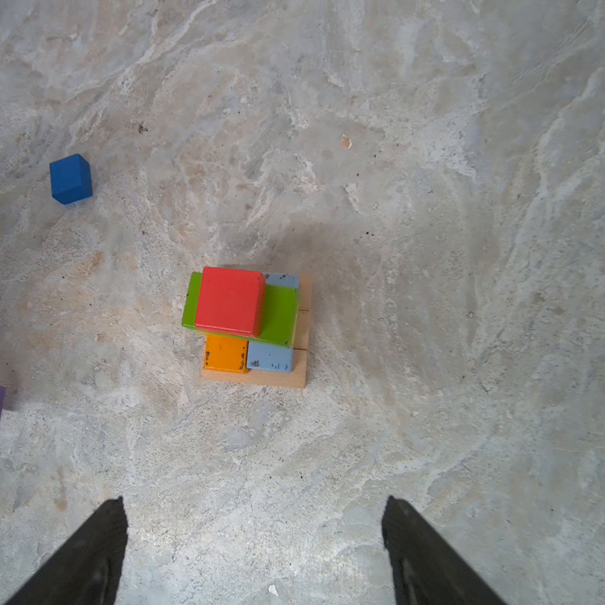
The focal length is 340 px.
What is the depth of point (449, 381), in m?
0.22
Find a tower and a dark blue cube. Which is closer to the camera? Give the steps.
Tower: pixel (247, 324), depth ≈ 16.5 cm
Dark blue cube: pixel (71, 178), depth ≈ 28.7 cm
Compare the depths: 16.5 < 28.7
Closer: tower
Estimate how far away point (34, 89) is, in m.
0.33
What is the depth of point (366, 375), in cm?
23.4
